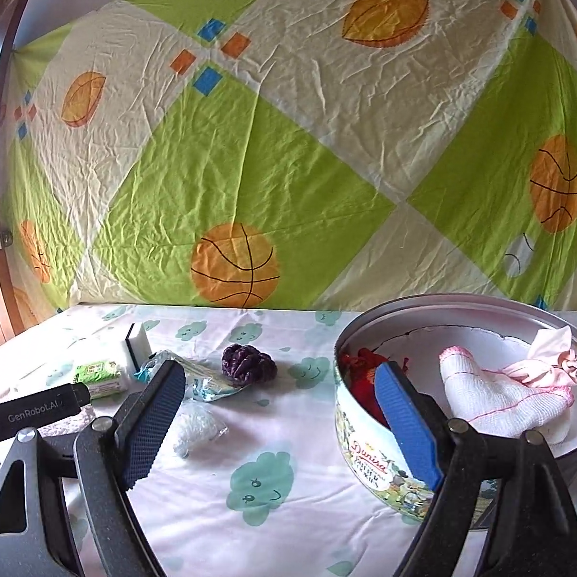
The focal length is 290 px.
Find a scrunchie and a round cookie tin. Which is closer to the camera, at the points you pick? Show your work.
Scrunchie: at (249, 363), depth ≈ 28.3 cm
Round cookie tin: at (371, 439), depth ≈ 14.9 cm
Depths: 14.9 < 28.3
Closer: round cookie tin
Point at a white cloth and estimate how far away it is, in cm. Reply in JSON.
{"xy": [500, 396], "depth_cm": 16.2}
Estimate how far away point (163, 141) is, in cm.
39.5
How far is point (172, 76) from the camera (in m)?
0.36
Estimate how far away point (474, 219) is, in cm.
35.8
